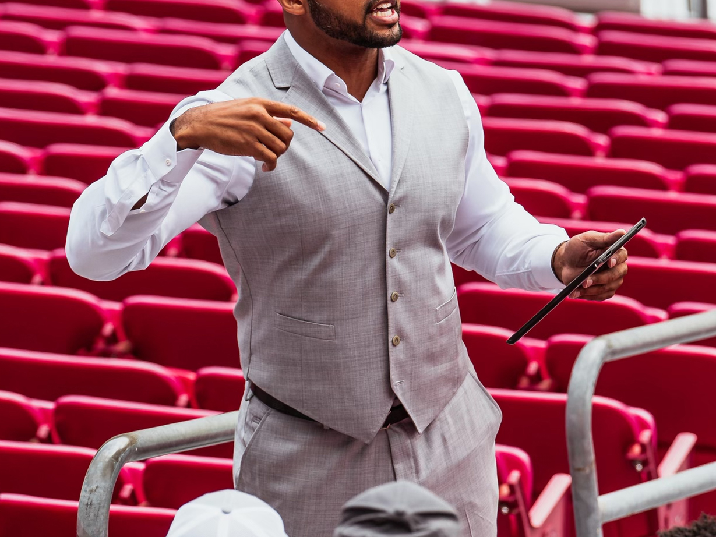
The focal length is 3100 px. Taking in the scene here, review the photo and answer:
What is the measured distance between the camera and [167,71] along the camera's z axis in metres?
13.5

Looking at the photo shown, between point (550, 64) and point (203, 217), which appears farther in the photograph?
point (550, 64)

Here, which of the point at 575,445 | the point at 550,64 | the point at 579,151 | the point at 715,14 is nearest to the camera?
the point at 575,445

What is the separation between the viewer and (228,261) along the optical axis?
4887 mm

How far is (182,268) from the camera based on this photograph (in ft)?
30.2

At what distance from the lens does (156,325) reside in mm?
8659

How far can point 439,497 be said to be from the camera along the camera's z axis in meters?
4.61

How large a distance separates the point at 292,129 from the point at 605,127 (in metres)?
8.40

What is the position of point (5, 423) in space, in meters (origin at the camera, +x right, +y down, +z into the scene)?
(-0.84, 0.37, 7.39)

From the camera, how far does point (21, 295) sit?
8.65m

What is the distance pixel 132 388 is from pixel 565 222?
2328 millimetres

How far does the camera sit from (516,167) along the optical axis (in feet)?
37.2

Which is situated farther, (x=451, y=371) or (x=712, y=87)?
(x=712, y=87)

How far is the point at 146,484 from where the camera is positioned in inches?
271

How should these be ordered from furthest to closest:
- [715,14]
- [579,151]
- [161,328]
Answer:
[715,14] > [579,151] > [161,328]

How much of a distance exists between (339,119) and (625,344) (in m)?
1.46

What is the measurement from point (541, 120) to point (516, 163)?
1534mm

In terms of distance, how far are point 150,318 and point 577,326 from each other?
3.90 ft

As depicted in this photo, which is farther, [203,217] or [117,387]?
[117,387]

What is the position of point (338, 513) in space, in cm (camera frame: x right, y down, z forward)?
(-3, 38, 481)

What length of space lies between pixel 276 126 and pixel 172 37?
10.2 meters

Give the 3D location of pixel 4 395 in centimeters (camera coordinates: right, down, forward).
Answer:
(-84, 30, 734)

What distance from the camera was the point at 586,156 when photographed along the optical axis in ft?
39.1
